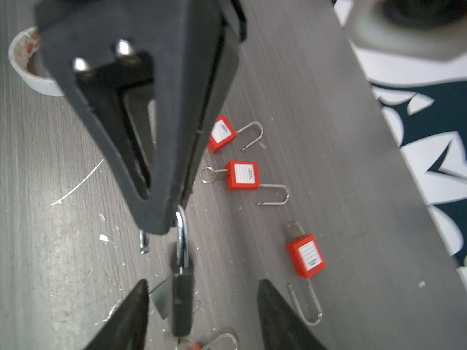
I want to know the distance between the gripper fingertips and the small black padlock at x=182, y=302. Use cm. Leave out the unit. 1.4
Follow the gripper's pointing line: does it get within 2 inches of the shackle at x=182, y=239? yes
